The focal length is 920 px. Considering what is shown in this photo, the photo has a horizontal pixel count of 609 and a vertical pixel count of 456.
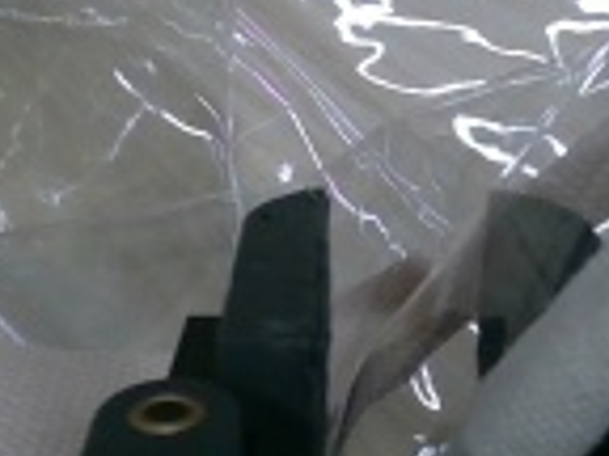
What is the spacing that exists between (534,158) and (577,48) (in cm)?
3.3

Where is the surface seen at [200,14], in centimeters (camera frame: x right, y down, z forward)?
(-2.7, -5.5, 23.7)

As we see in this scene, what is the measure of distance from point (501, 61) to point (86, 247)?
11.3 centimetres

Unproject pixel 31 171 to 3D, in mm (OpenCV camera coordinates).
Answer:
(-68, -14, 231)

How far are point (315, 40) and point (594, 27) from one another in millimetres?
72

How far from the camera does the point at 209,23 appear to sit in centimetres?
23.7

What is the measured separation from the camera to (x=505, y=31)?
0.770 ft

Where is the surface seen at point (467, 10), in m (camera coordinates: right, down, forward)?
(0.042, -0.057, 0.236)

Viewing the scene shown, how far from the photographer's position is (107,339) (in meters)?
0.22

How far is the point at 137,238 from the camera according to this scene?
224 mm

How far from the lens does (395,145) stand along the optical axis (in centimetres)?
22.7

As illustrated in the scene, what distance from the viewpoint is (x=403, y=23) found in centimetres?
23.6

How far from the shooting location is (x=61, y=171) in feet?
0.76

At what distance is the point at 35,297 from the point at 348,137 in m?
0.09

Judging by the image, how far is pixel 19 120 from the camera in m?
0.23

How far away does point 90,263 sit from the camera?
222 millimetres
